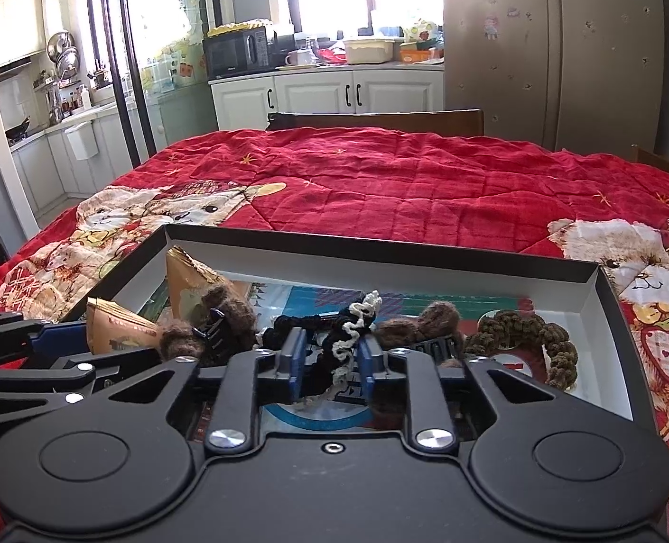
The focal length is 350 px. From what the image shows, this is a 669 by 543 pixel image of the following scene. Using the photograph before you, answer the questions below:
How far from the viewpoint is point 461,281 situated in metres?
0.209

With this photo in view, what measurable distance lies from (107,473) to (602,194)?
464 mm

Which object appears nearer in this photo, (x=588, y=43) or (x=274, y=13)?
(x=588, y=43)

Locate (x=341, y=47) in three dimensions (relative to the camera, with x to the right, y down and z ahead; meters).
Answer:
(0.041, -1.269, 1.717)

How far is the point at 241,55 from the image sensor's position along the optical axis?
1.682m

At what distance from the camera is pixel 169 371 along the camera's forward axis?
79 millimetres

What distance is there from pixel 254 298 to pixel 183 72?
2.167 meters

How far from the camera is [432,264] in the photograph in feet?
0.696

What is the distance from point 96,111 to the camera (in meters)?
2.043

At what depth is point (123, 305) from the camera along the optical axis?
225 mm

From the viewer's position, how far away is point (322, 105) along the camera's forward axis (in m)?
1.696

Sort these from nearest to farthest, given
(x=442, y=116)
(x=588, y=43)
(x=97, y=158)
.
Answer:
(x=442, y=116) < (x=588, y=43) < (x=97, y=158)

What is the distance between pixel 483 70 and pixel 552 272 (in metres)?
1.184

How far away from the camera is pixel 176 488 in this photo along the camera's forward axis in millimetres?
42

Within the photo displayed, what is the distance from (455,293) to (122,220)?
38.3 cm

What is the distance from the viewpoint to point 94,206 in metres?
0.415

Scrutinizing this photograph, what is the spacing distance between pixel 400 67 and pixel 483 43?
55.3 cm

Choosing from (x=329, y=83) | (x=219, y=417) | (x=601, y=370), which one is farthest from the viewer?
(x=329, y=83)

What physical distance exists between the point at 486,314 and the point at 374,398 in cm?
13.4

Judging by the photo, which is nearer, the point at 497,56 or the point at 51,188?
the point at 497,56

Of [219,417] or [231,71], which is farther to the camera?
[231,71]

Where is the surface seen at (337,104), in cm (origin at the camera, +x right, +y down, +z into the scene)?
(1.4, -85.5, 166.7)

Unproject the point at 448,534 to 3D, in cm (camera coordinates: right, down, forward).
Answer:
(1.5, 3.6, 3.6)
